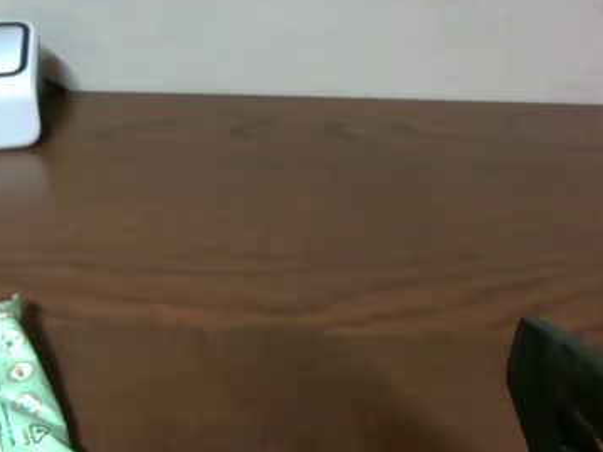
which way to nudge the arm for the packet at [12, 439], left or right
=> left
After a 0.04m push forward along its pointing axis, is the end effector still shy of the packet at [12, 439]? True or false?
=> true
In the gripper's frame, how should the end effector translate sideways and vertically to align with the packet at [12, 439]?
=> 0.092m left, 0.129m down
